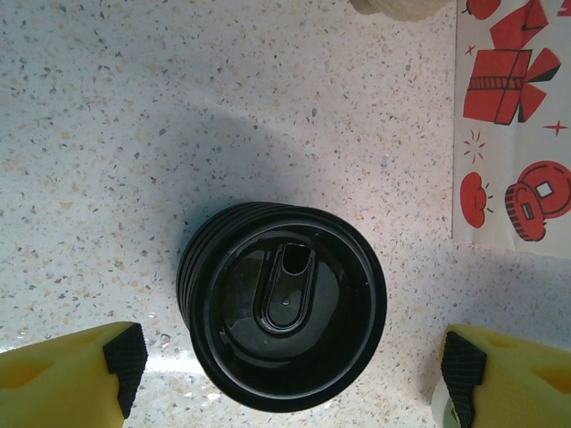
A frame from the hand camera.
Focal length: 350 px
**Between the spot at pixel <246, 128> and the spot at pixel <255, 238>, which is at greater depth?**
The spot at pixel <246, 128>.

**Is the spot at pixel <59, 68> nearer the camera than the spot at pixel <395, 285> is?**
Yes.

**What's the camera's distance to the spot at pixel <551, 86>?**
0.200 meters.

**Estimate the distance between the camera and the spot at pixel <168, 21>.**
0.189 meters.

